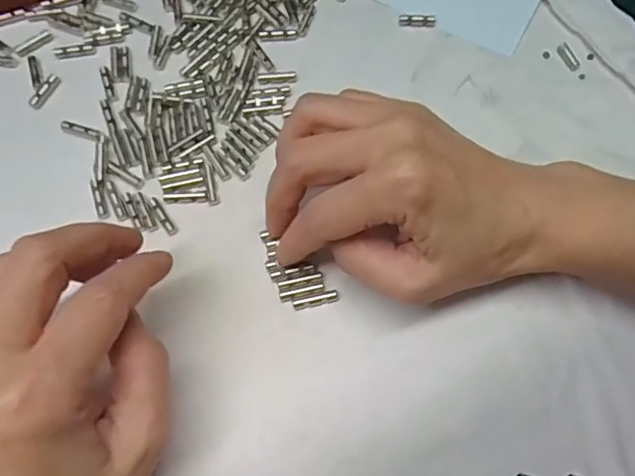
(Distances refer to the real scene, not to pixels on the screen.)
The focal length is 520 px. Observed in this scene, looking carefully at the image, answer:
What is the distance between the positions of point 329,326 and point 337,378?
0.023 m

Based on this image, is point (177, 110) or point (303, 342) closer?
point (303, 342)

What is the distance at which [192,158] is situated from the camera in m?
0.256

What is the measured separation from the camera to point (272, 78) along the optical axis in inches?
10.71

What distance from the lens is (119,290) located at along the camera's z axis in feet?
0.568

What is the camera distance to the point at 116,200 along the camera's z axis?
24.9cm

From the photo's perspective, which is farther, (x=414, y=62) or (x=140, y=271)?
(x=414, y=62)

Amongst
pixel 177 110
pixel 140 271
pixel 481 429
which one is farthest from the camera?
pixel 177 110

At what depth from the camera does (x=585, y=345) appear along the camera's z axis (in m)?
0.224

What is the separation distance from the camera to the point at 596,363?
0.222 m

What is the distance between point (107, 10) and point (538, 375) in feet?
0.940

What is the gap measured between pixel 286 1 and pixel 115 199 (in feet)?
0.470

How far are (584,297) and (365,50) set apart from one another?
16.8 cm

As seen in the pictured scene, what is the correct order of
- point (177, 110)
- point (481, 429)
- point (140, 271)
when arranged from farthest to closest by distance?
1. point (177, 110)
2. point (481, 429)
3. point (140, 271)

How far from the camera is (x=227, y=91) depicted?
0.269 metres

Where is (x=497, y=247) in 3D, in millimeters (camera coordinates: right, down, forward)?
(68, 4, 195)

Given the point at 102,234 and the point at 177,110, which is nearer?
the point at 102,234

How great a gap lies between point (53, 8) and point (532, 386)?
31.0 cm

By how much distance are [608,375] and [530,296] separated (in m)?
0.046

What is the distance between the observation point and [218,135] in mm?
260

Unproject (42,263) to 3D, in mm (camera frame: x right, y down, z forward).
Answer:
(-87, 8, 168)

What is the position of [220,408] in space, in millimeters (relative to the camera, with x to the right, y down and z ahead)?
(-40, 70, 218)

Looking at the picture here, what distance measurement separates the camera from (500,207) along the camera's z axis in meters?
0.193
